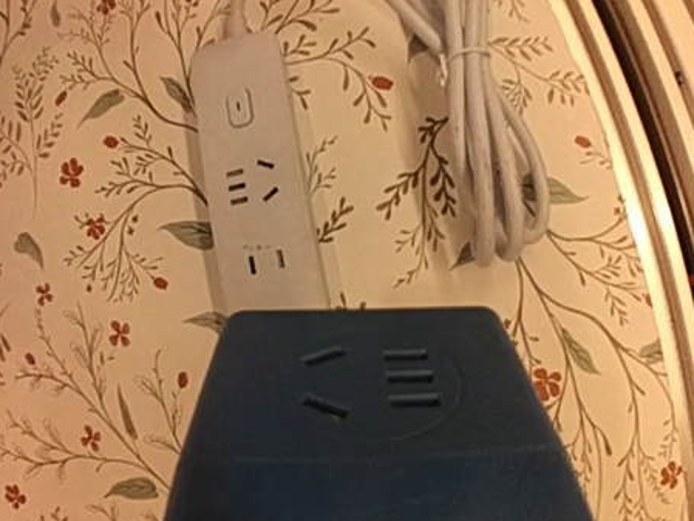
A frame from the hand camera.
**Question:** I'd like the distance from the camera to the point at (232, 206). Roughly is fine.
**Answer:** The point at (232, 206) sits about 9 inches away.

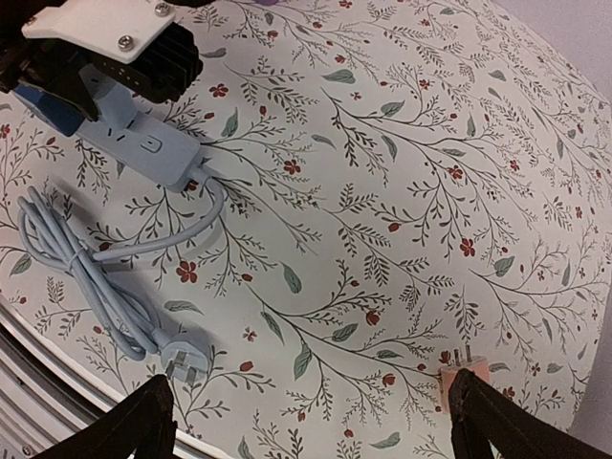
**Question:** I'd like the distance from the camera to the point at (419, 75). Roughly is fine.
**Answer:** The point at (419, 75) sits about 13 inches away.

